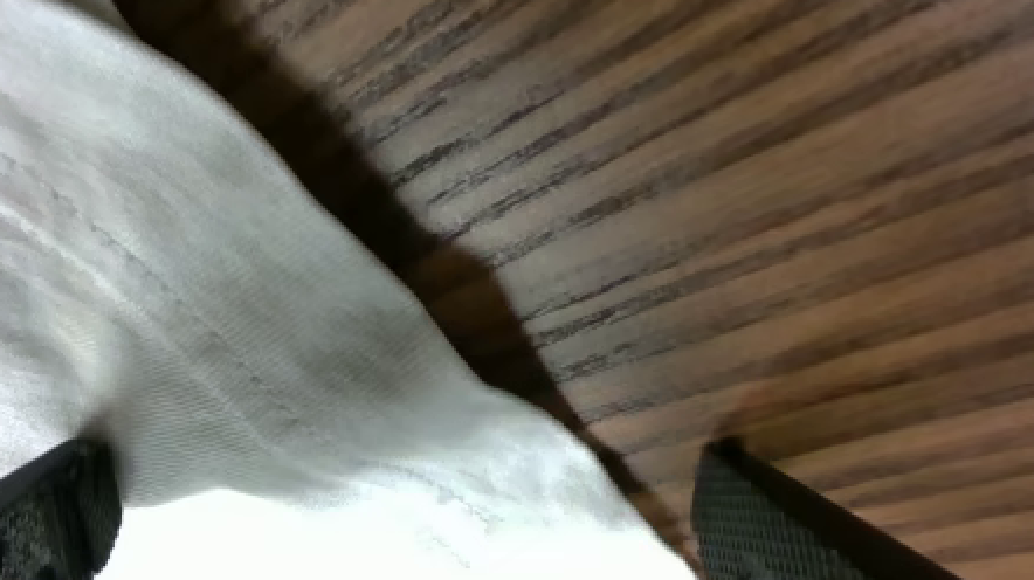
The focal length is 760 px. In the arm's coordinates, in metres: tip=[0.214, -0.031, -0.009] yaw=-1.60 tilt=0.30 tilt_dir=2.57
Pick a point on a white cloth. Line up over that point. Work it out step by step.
White cloth: at (5, 258)
Going straight down, the gripper lands at: (405, 479)
Error right in the picture ≈ -0.040 m
Error up in the picture ≈ 0.035 m
Picture right, in the arm's axes = (cos(yaw), sin(yaw)) = (cos(-1.60), sin(-1.60)) = (-0.029, -1.000)
Picture up, in the arm's axes = (-sin(yaw), cos(yaw)) = (1.000, -0.029)
Move = error right * picture right + error up * picture up = -0.040 * (-0.029, -1.000) + 0.035 * (1.000, -0.029) = (0.036, 0.039) m
New position = tip + move = (0.214, -0.031) + (0.036, 0.039) = (0.250, 0.008) m
Length of the move = sqrt(0.036^2 + 0.039^2) = 0.053 m
Lined up before the move (within 0.02 m)? 0.053 >= 0.02, so no
